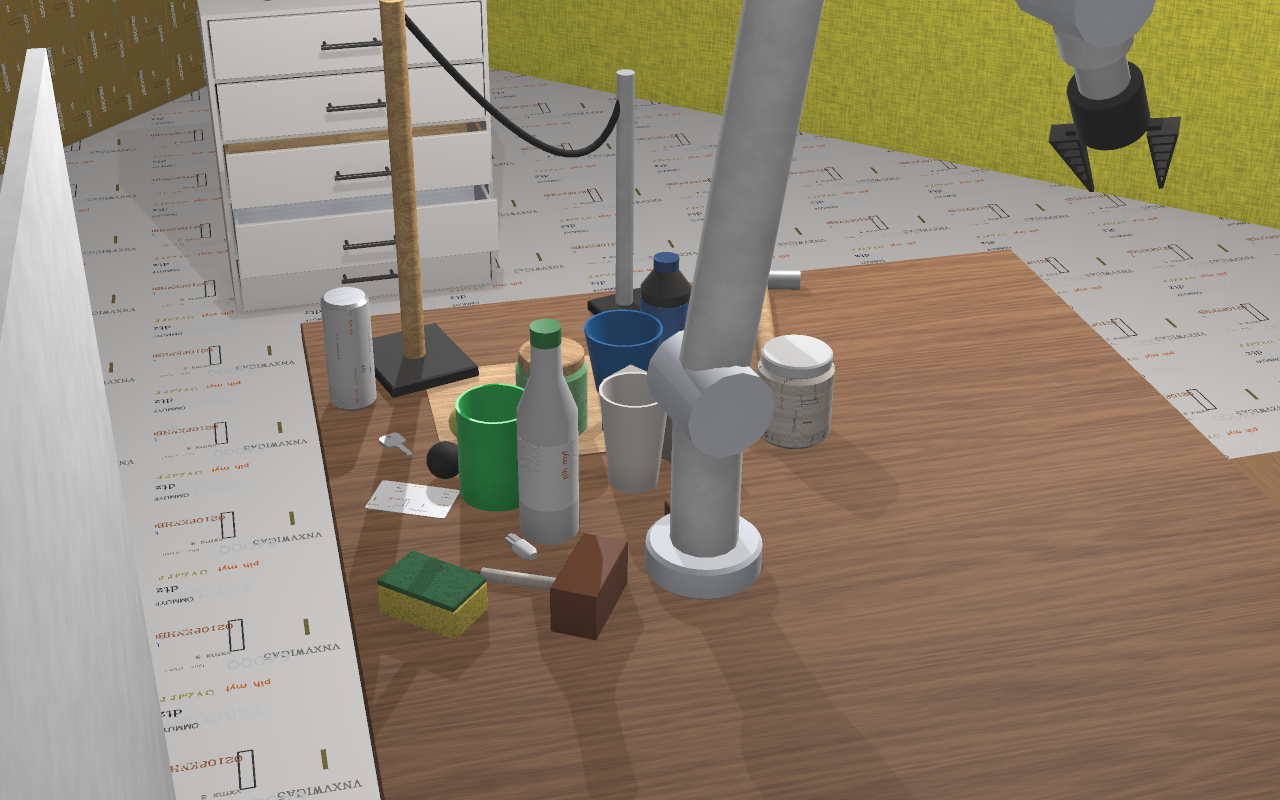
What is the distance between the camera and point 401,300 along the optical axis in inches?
76.04

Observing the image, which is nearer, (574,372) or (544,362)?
(544,362)

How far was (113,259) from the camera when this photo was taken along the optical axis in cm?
405.8

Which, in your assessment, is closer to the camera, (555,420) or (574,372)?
(555,420)

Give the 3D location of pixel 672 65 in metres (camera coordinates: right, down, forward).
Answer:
(0.096, -0.990, 4.955)

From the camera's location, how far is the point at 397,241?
1.894 m

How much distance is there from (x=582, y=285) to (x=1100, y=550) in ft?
7.881

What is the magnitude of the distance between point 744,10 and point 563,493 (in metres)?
0.519

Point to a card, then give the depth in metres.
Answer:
(413, 499), 1.739 metres

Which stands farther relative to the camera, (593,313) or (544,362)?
(593,313)

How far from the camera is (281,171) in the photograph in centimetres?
361.0

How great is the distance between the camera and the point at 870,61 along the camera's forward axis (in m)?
4.638

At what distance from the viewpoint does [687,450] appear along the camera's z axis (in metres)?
1.544

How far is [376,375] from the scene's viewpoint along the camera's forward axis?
1947mm

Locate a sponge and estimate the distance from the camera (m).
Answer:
(432, 594), 1.536 m

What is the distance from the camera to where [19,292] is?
1.400 m

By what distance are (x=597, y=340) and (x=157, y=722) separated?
867 mm

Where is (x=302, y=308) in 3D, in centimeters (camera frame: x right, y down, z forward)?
(-77.5, -21.0, 384.6)

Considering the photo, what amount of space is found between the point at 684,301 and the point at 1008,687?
0.658 meters
